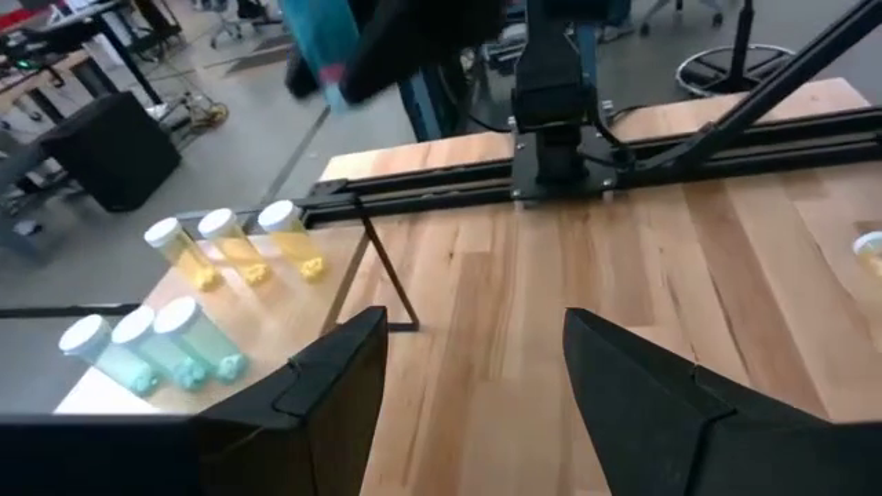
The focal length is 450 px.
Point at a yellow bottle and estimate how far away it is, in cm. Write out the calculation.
Location: (280, 222)
Edges: (270, 205), (323, 271)
Apparent span = √((323 - 270)² + (271 - 205)²) = 85 px
True span ≈ 6.3 cm
Distance = focal length × true span / apparent span = 450 × 6.3 / 85 = 33.4 cm
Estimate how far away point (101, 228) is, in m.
2.77
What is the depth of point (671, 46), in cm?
246.2
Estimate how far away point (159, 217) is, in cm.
267.1
